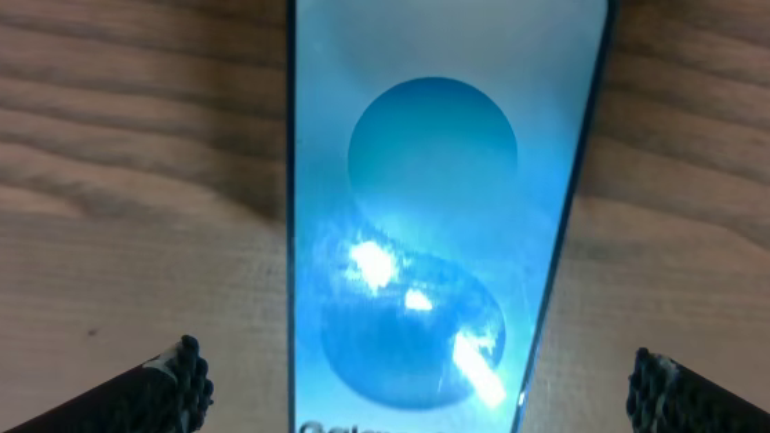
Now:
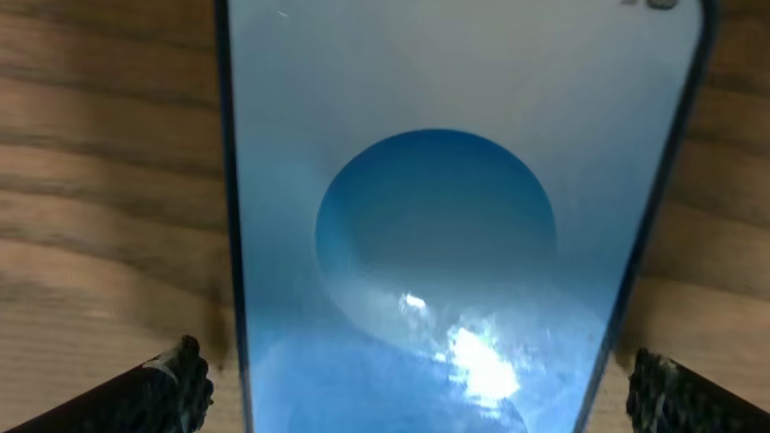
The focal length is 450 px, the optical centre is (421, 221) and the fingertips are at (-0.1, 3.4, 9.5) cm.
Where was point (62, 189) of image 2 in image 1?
[166, 129]
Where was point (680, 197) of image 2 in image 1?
[606, 133]
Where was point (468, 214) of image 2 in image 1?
[455, 141]
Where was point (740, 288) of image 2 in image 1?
[659, 206]
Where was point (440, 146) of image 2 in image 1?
[436, 90]
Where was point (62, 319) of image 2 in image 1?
[153, 232]
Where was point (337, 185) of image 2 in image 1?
[364, 120]
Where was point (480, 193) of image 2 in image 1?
[464, 126]
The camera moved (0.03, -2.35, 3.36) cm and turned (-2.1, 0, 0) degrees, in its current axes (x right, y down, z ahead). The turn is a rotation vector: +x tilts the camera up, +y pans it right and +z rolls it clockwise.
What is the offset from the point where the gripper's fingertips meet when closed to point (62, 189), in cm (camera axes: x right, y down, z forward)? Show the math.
In image 1: (166, 129)
Lens distortion: small
Corrected for the turn = (166, 129) rotated by (2.1, 0, 0) degrees = (164, 112)
Disparity in x = 164 - 62 = 102 px
Pixels from centre = 164 - 421 = -257 px
Depth = (focal length · move right - pixels from centre · move ahead) / disparity = (450 · 0.03 - (-257) · 3.36) / 102 = (13.5 - (-863.52)) / 102 = 877.02 / 102 = 8.6 cm
Right of the camera = (x - centre x) · depth / focal length = (62 - 421) · 8.6 / 450 = -6.9 cm
Down from the camera = (y - centre y) · depth / focal length = (189 - 221) · 8.6 / 450 = -0.6 cm
Offset = (right, down, depth) - fingertips = (-6.9, -0.6, 8.6) - (-0.1, 3.4, 9.5) = (-6.8, -4.0, -0.9) cm
Would closing now pinch that exact spot? no
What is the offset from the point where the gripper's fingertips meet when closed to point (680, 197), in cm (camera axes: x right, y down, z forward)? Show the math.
In image 1: (606, 133)
Lens distortion: small
Corrected for the turn = (606, 133) rotated by (2.1, 0, 0) degrees = (607, 116)
Disparity in y = 116 - 197 = -81 px
Pixels from centre = 116 - 221 = -105 px
Depth = (focal length · move down - pixels from centre · move ahead) / disparity = (450 · (-2.35) - (-105) · 3.36) / (-81) = (-1057.5 - (-352.8)) / (-81) = -704.7 / (-81) = 8.7 cm
Right of the camera = (x - centre x) · depth / focal length = (680 - 421) · 8.7 / 450 = 5.0 cm
Down from the camera = (y - centre y) · depth / focal length = (197 - 221) · 8.7 / 450 = -0.5 cm
Offset = (right, down, depth) - fingertips = (5.0, -0.5, 8.7) - (-0.1, 3.4, 9.5) = (5.1, -3.9, -0.8) cm
Would closing now pinch that exact spot? no
